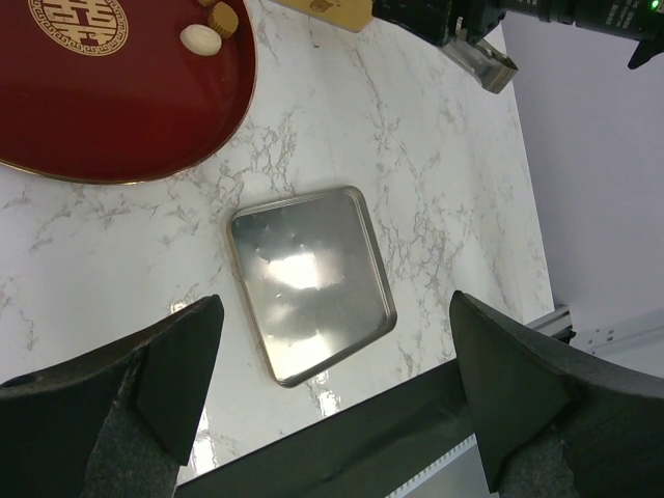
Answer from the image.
**In the direction the gripper is pointing, how far off is the light brown round chocolate @ (222, 20)? In centimeters, please. Tell me briefly.**
About 34.7 cm.

**To grab the light brown round chocolate @ (222, 20), do I steer left or right? Tell me briefly.**
I'm going with left.

